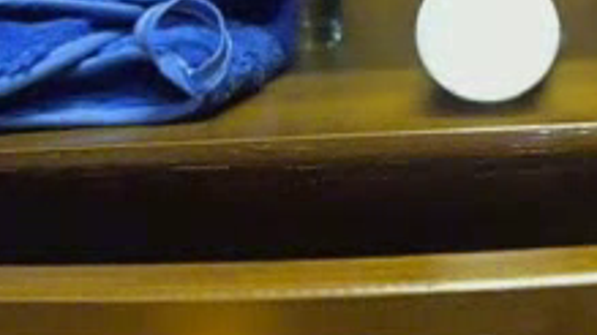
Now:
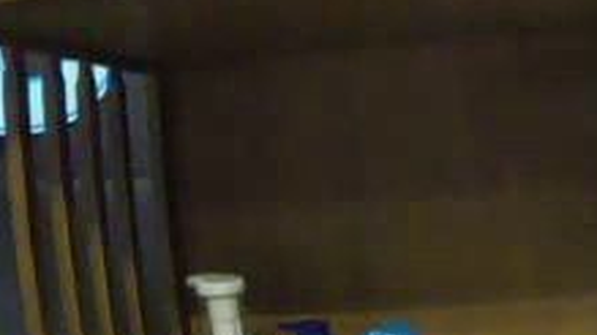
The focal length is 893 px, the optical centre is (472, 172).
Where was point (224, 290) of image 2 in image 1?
out of view
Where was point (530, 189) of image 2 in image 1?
out of view
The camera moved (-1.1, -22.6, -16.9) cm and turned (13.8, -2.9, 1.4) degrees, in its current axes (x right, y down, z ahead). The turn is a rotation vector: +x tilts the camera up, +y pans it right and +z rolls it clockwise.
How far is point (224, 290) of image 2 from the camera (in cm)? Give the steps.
Match in image 1: out of view, so can't triangulate
Depth ≈ 60.0 cm
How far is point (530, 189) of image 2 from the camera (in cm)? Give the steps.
Match in image 1: out of view, so can't triangulate
Depth ≈ 72.7 cm
